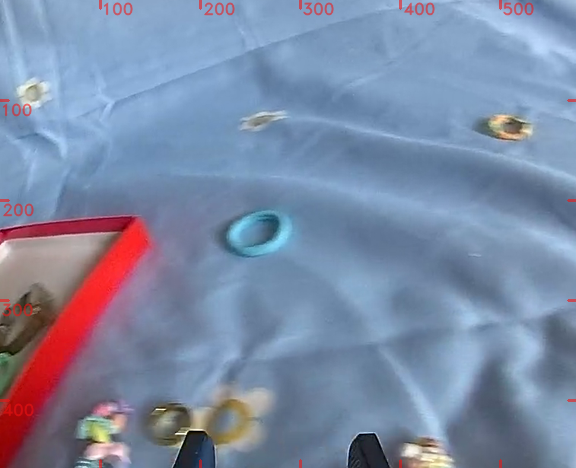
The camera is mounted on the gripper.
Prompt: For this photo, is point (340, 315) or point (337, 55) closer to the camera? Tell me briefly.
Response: Point (340, 315), by the look of it.

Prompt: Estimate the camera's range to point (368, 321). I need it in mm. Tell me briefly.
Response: 223 millimeters from the camera.

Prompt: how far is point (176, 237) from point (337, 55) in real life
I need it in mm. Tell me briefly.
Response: 252 millimeters or so.

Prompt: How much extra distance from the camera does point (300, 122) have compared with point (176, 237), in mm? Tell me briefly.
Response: 63 millimeters farther.

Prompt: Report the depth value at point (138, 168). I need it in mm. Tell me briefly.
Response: Approximately 450 millimeters.

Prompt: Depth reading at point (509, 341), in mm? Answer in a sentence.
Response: It's 187 millimeters away.

